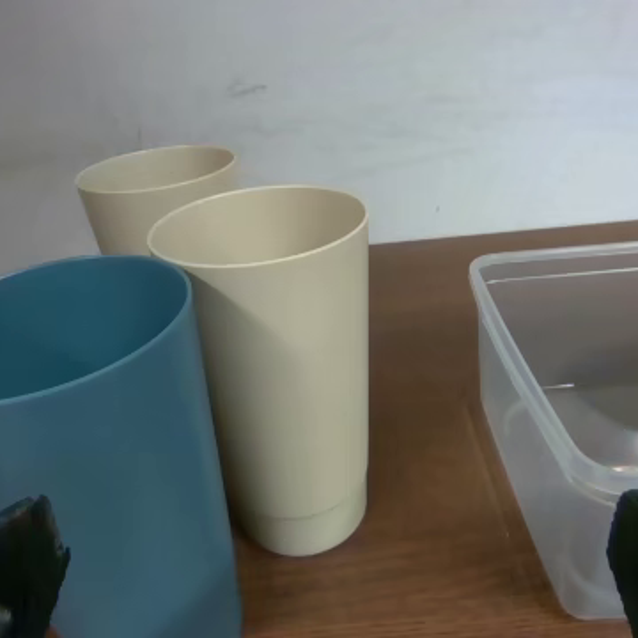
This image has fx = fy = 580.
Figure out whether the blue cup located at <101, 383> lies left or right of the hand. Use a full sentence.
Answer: To grasp the blue cup located at <101, 383>, the jaws have to slide left.
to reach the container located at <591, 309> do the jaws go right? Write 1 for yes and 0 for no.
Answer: 1
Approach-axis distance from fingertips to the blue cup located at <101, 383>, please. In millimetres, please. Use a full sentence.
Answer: The forward offset of the blue cup located at <101, 383> from the gripper's fingertips along the gripper's axis is 68 mm.
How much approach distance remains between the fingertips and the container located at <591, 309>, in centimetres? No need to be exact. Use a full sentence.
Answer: The forward offset of the container located at <591, 309> from the gripper's fingertips along the gripper's axis is 26 cm.
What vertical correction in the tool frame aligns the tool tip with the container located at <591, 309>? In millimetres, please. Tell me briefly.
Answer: It's 81 mm down.
